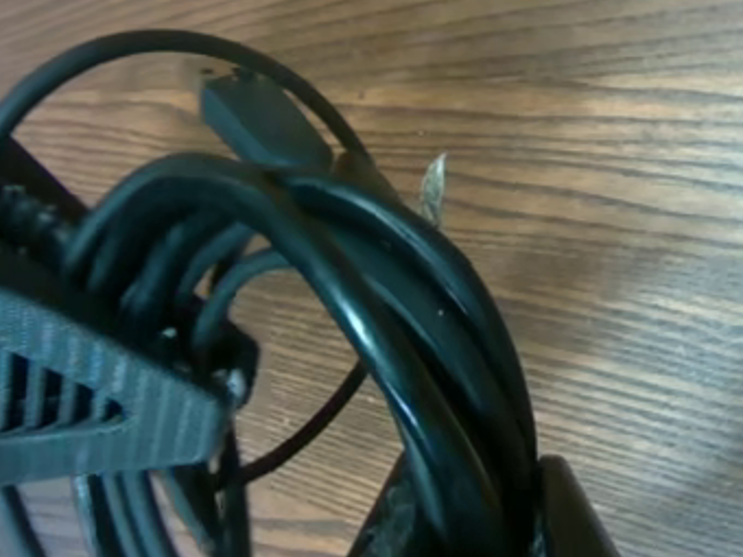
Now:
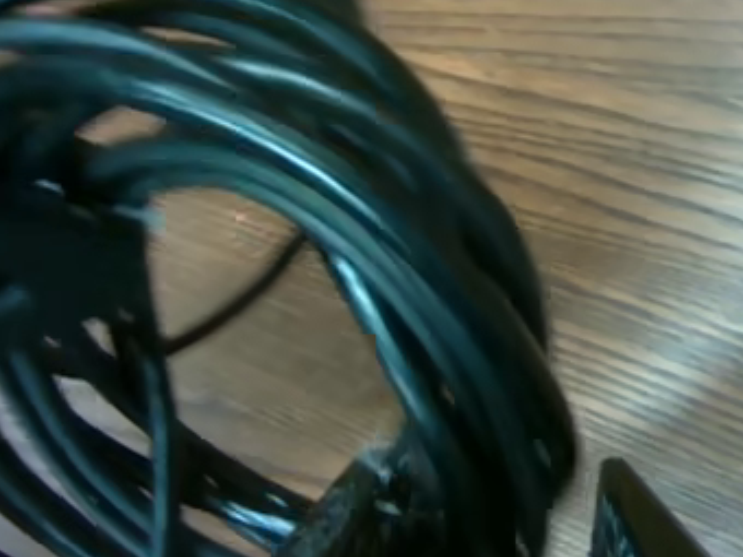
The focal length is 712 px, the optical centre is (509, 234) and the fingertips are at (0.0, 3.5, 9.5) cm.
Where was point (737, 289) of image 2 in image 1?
[608, 266]
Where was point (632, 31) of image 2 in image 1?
[481, 30]
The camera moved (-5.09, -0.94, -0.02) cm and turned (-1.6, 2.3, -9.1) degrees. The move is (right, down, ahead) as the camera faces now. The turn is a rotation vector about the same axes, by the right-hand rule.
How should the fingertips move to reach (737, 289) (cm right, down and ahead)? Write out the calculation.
Match in image 1: (608, 266)
Lens distortion: small
With the camera's turn undone = (608, 266) rotated by (1.6, -2.3, 9.1) degrees = (574, 259)
Parallax in x = 574 − 737 = -163 px
Pixels from centre = 574 − 509 = 65 px
Depth = (focal length × move right − pixels from centre × move ahead) / parallax = (712 × (-5.09) − 65 × (-0.02)) / (-163) = (-3624.08 − (-1.3)) / (-163) = -3622.78 / (-163) = 22.2 cm
Right of the camera = (x − centre x) × depth / focal length = (737 − 509) × 22.2 / 712 = 7.1 cm
Down from the camera = (y − centre y) × depth / focal length = (289 − 234) × 22.2 / 712 = 1.7 cm
Offset = (right, down, depth) − fingertips = (7.1, 1.7, 22.2) − (0.0, 3.5, 9.5) = (7.1, -1.8, 12.7) cm
Between the fingers? no
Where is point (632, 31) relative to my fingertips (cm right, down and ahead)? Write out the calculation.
Match in image 1: (481, 30)
Lens distortion: small
With the camera's turn undone = (481, 30) rotated by (1.6, -2.3, 9.1) degrees = (487, 4)
Parallax in x = 487 − 632 = -145 px
Pixels from centre = 487 − 509 = -22 px
Depth = (focal length × move right − pixels from centre × move ahead) / parallax = (712 × (-5.09) − (-22) × (-0.02)) / (-145) = (-3624.08 − 0.44) / (-145) = -3624.52 / (-145) = 25.0 cm
Right of the camera = (x − centre x) × depth / focal length = (632 − 509) × 25.0 / 712 = 4.3 cm
Down from the camera = (y − centre y) × depth / focal length = (31 − 234) × 25.0 / 712 = -7.1 cm
Offset = (right, down, depth) − fingertips = (4.3, -7.1, 25.0) − (0.0, 3.5, 9.5) = (4.3, -10.6, 15.5) cm
Between the fingers? no
